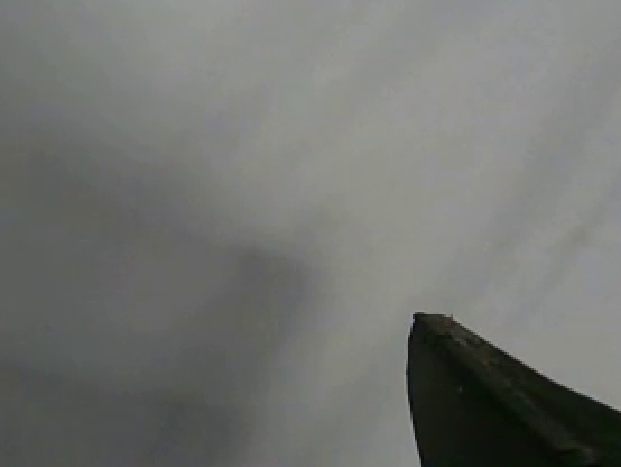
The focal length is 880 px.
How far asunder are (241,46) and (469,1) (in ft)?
0.164

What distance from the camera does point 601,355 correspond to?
0.763ft

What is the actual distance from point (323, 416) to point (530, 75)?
0.090 m

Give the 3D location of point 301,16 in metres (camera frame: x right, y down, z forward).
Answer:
(-0.002, -0.043, 0.177)

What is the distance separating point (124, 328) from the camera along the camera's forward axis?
0.185 metres

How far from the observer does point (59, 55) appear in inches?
6.40

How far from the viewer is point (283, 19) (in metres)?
0.176

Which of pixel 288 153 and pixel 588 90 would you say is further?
pixel 588 90

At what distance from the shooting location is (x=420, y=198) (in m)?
0.200

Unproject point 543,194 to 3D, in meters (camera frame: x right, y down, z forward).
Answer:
(0.053, -0.009, 0.211)

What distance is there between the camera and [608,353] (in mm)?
233

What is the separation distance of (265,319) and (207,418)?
27 mm

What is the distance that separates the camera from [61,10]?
0.526 ft

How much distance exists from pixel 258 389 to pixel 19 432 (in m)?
0.054

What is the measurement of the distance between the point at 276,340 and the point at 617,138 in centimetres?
9.1

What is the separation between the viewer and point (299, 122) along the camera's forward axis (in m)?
0.184

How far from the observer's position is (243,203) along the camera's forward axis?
0.185m

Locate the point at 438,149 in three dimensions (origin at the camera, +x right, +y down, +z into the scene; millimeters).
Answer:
(27, -18, 198)

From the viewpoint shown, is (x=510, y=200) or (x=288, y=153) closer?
(x=288, y=153)

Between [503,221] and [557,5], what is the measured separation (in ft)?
0.159
